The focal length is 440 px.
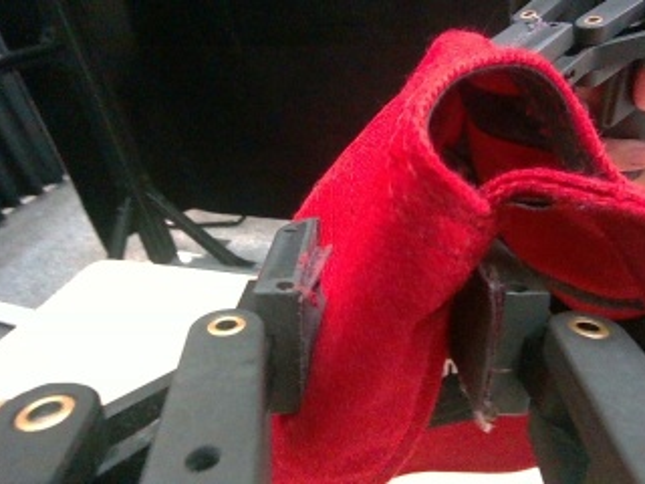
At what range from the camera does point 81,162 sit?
1.40 m

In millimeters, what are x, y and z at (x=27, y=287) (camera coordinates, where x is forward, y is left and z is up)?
(1662, 1095, -169)

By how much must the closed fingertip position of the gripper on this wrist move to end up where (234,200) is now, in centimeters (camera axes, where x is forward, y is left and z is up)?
(153.8, 33.9, 16.2)

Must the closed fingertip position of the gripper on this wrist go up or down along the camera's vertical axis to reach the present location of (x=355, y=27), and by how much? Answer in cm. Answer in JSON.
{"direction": "up", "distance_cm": 57.9}

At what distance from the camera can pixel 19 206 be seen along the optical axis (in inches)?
87.49

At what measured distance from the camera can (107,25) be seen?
1.30m

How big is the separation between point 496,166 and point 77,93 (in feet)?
4.83

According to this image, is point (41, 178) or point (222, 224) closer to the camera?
point (222, 224)

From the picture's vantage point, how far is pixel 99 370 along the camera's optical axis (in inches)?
18.28

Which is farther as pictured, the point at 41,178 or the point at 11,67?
the point at 41,178

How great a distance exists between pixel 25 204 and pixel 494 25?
2.30m

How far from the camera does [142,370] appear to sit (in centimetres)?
45.7

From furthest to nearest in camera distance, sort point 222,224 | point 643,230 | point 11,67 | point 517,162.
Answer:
point 222,224 > point 11,67 > point 517,162 > point 643,230

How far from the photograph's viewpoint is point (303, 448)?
9.3cm

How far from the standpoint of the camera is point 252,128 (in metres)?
1.45

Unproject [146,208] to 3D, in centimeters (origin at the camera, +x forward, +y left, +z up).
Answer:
(152.7, 60.3, 11.4)

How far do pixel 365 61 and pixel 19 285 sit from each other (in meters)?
1.50

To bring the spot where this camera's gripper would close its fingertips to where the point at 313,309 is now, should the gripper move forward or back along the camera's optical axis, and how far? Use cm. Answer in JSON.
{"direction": "back", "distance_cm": 2.7}

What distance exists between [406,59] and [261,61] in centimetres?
43.2

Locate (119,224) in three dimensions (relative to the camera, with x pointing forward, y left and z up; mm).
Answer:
(1495, 678, 57)

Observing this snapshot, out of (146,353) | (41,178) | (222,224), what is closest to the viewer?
(146,353)

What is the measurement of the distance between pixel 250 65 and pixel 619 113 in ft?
4.25

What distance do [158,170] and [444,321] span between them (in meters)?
1.60

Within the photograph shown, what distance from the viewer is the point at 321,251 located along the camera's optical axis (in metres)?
0.10

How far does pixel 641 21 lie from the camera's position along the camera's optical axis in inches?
5.40

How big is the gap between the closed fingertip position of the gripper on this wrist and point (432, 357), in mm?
29

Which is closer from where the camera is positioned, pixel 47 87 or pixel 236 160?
pixel 47 87
